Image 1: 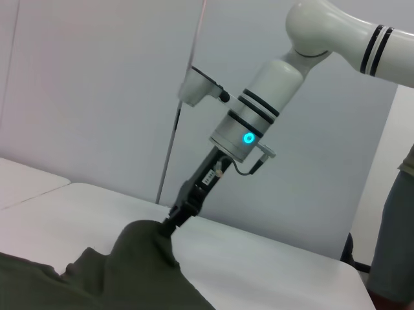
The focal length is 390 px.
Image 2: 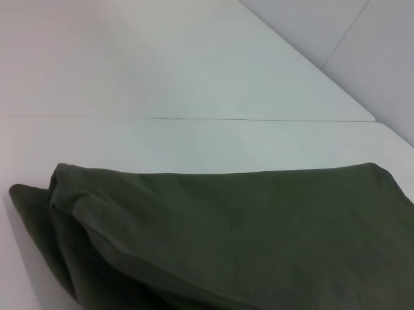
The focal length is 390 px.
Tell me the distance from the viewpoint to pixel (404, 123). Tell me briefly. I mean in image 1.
It's 203.7 cm away.
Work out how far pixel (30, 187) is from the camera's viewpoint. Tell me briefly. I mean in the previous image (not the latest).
Estimated at 73.3 cm.
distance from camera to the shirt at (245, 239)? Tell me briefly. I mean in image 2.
Roughly 36.9 cm from the viewpoint.
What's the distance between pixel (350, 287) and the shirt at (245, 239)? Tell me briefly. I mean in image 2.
That's roughly 11.5 cm.
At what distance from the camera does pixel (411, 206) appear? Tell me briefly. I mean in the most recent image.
Looks like 57.8 cm.
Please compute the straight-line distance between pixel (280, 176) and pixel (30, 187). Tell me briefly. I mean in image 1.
Somewhere around 47.1 cm.
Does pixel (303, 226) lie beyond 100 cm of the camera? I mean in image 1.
nope
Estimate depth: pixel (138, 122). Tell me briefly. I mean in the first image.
80.3 cm from the camera.
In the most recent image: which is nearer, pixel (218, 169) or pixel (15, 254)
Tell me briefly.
pixel (15, 254)
